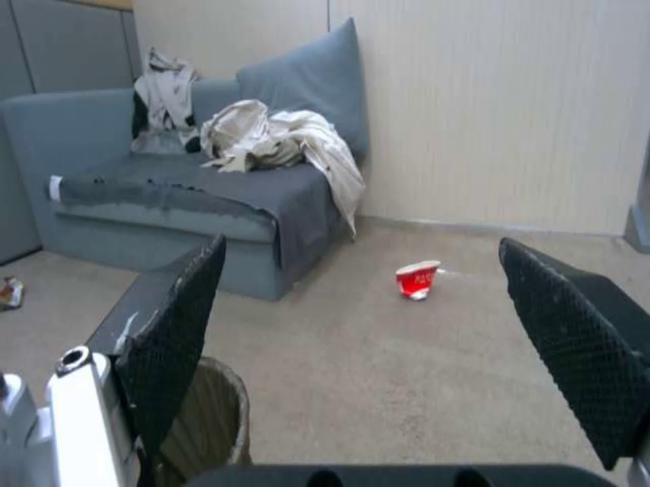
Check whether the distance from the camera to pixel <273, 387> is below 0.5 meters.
No
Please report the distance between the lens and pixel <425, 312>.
1.04 meters
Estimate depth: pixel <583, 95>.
1.27 meters
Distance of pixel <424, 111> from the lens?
1.50 meters
